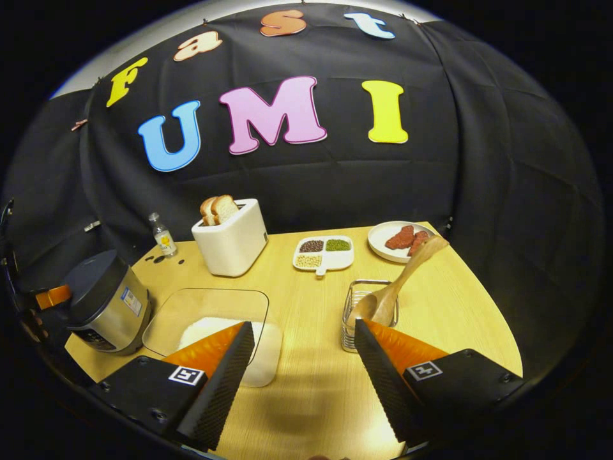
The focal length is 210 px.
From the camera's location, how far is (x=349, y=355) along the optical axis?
261 millimetres

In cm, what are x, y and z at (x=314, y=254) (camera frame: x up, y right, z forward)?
(-7.5, 2.2, 54.7)

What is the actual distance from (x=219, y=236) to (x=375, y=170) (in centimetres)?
59.7

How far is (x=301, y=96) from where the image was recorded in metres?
0.574

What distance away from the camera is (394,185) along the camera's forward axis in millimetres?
741

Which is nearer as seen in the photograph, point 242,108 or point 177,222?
point 242,108

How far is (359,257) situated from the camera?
51.8 cm

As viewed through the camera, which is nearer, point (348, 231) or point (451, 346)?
point (451, 346)

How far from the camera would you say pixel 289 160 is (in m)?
0.688

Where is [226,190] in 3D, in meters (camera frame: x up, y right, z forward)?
(0.173, -0.302, 0.724)

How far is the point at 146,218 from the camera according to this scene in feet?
2.445

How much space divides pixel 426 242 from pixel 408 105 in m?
0.710

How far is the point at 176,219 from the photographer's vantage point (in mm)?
763

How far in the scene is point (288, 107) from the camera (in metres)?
0.592

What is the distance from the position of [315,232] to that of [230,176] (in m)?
0.390

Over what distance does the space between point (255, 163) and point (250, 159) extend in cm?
2.3

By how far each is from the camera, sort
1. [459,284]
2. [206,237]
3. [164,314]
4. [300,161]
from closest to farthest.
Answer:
[164,314] → [459,284] → [206,237] → [300,161]

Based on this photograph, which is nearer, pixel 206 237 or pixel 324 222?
pixel 206 237

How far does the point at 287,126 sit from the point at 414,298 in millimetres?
686

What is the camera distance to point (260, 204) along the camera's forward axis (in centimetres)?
76.1

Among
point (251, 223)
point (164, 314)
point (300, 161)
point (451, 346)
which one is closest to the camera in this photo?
point (451, 346)

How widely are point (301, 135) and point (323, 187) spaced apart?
230 millimetres

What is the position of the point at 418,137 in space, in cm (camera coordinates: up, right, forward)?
(41.6, 44.1, 64.1)
